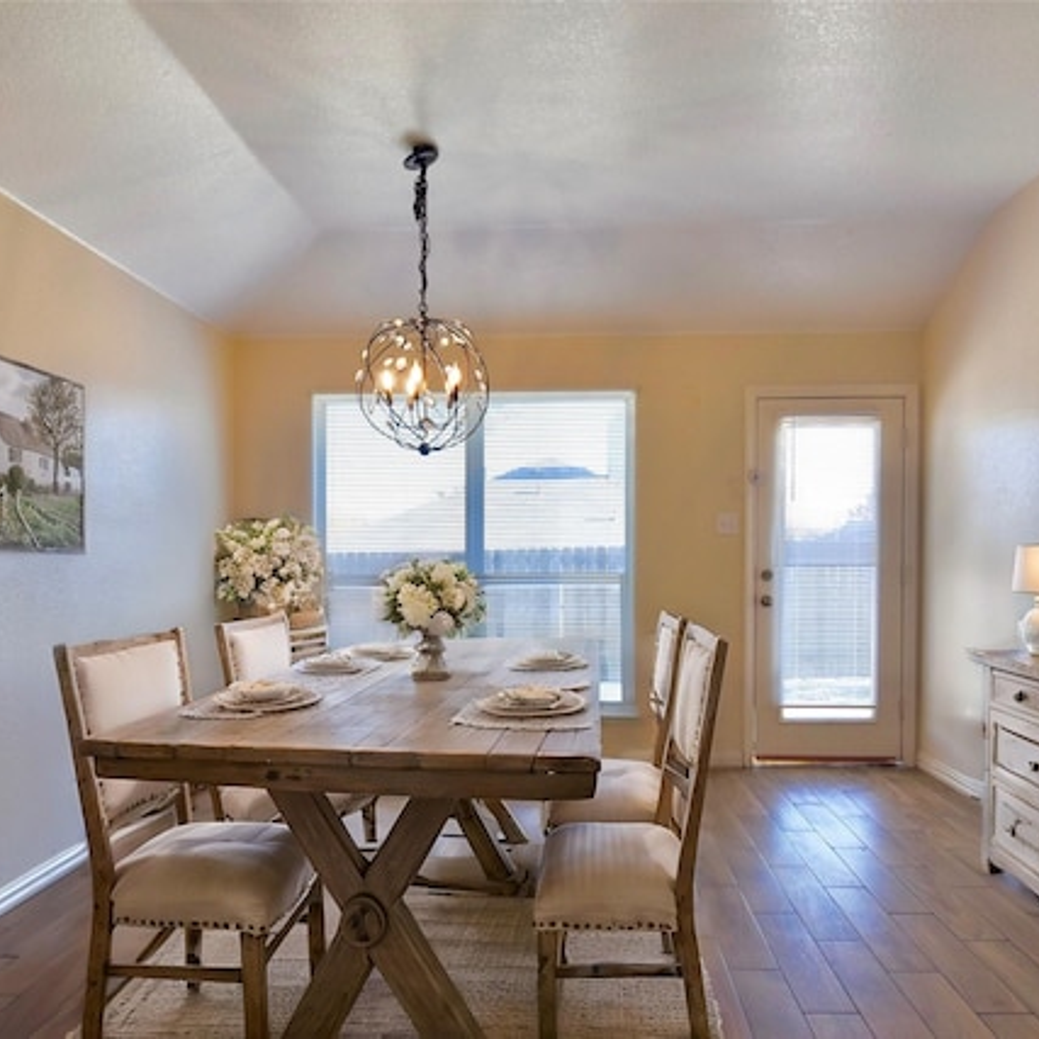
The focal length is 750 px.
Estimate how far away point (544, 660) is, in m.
2.60
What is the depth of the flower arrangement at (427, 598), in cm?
232.6
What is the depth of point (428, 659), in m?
2.47
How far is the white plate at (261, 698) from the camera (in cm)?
196.3
